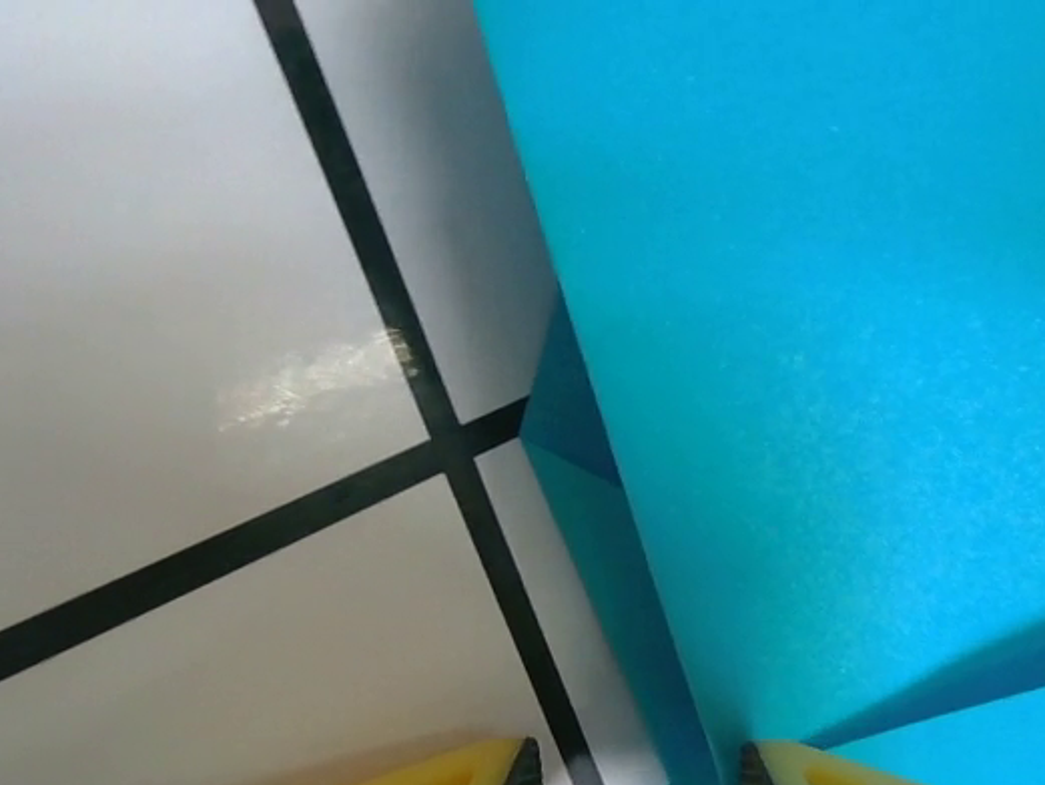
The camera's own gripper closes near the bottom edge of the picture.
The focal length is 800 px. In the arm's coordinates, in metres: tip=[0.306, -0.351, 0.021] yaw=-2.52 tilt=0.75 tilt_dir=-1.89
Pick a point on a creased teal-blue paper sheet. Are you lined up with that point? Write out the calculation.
Creased teal-blue paper sheet: at (917, 272)
Where the gripper would land if lowered vertically: (585, 745)
Error right in the picture ≈ 0.016 m
Error up in the picture ≈ 0.057 m
Picture right, in the arm's axes = (cos(yaw), sin(yaw)) = (cos(-2.52), sin(-2.52)) = (-0.813, -0.582)
Picture up, in the arm's axes = (-sin(yaw), cos(yaw)) = (0.582, -0.813)
Move = error right × picture right + error up × picture up = 0.016 × (-0.813, -0.582) + 0.057 × (0.582, -0.813) = (0.020, -0.056) m
Target = tip + move = (0.306, -0.351) + (0.020, -0.056) = (0.326, -0.407) m
Length of the move = √(0.020² + (-0.056)²) = 0.059 m
Lined up (within 0.02 m)? 0.059 ≥ 0.02, so no
